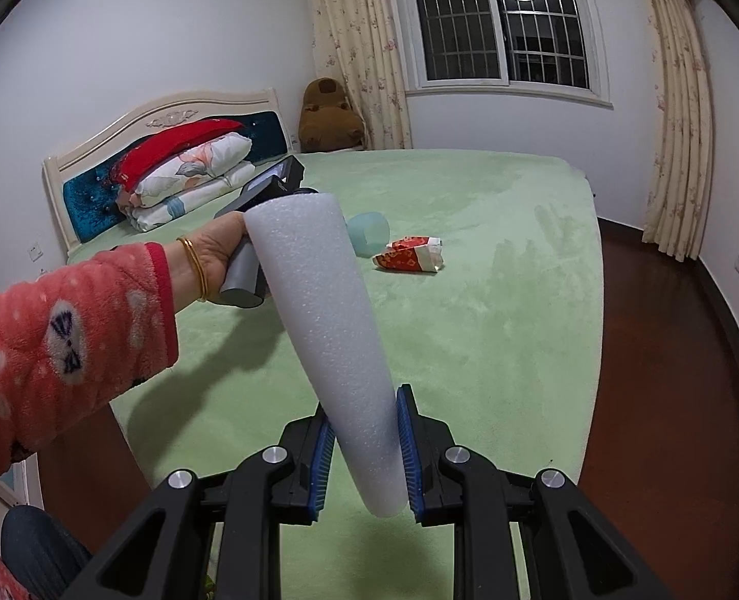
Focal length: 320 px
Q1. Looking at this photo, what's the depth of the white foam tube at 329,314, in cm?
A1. about 8.6 cm

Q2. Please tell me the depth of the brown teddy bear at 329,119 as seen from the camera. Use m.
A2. about 2.188 m

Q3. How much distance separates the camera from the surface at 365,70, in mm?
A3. about 2031 mm

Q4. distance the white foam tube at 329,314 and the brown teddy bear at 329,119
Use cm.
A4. about 256.5 cm

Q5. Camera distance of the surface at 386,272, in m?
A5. about 0.388 m

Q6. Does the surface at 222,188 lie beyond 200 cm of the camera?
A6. no

